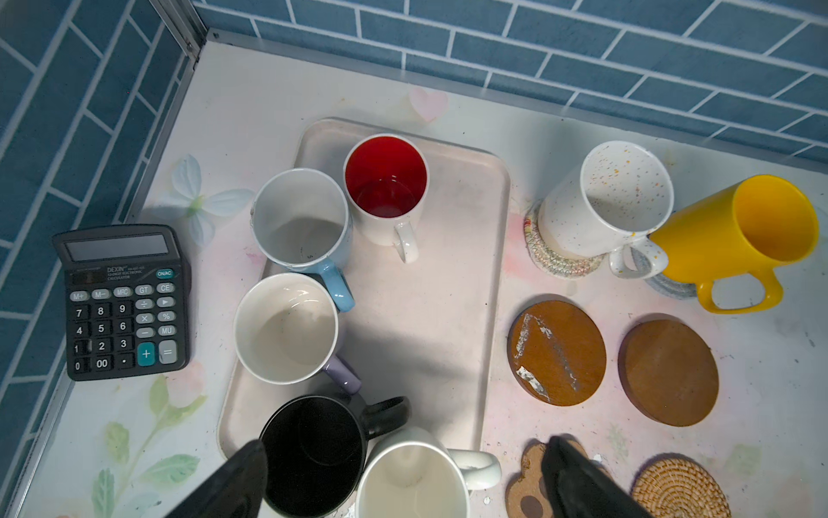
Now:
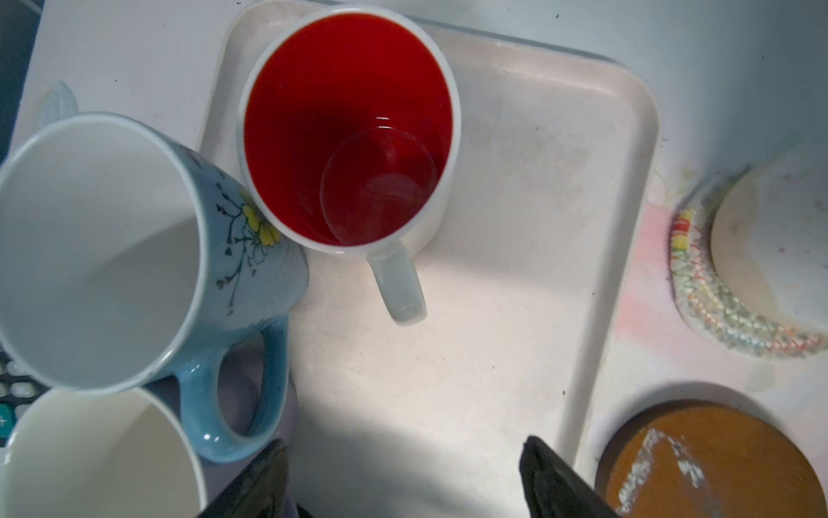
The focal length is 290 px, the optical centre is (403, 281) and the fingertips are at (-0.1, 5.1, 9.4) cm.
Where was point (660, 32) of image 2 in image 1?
[507, 141]
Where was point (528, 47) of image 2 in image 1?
[452, 146]
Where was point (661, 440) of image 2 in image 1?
[531, 318]
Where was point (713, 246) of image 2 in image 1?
[540, 229]
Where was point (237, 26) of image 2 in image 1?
[307, 131]
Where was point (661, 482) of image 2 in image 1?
[534, 338]
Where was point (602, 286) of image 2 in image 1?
[497, 251]
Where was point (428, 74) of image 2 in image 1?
[416, 159]
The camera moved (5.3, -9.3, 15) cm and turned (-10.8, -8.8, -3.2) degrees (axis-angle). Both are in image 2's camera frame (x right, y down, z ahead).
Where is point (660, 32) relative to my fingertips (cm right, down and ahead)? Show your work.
Match in image 1: (507, 141)
Lens distortion: small
With the camera's turn undone = (507, 141) rotated by (10.8, 8.8, 3.2) degrees = (589, 60)
Parallax in x = 589 - 660 = -71 px
Pixels from centre = 589 - 403 = 186 px
Depth = (focal length · move right - pixels from centre · move ahead) / parallax = (290 · 5.3 - 186 · 15) / (-71) = (1537 - 2790) / (-71) = -1253 / (-71) = 17.6 cm
Right of the camera ≈ 15.5 cm
Down from the camera ≈ -14.1 cm
From the fingertips = (right, down, depth) - fingertips = (15.5, -14.1, 17.6) - (-0.1, 5.1, 9.4) = (15.6, -19.2, 8.2) cm
Between the fingers? no
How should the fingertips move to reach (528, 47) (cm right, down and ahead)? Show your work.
Match in image 1: (452, 146)
Lens distortion: small, but non-square pixels can throw off triangulation
Depth by eye ≈ 17.6 cm
Right of the camera ≈ 7.6 cm
Down from the camera ≈ -13.3 cm
From the fingertips = (right, down, depth) - fingertips = (7.6, -13.3, 17.6) - (-0.1, 5.1, 9.4) = (7.7, -18.4, 8.2) cm
Between the fingers? no
